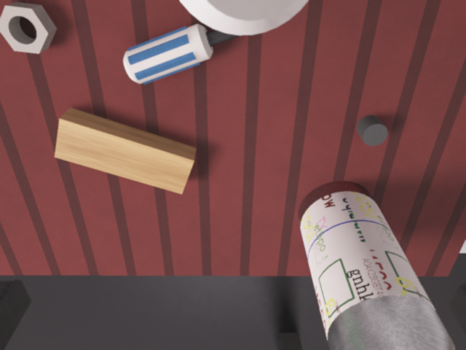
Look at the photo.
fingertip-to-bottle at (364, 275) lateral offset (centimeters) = right 7.5
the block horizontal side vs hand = left
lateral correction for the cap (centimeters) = right 9.2
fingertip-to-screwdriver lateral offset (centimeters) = left 4.0
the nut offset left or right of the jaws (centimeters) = left 13.7
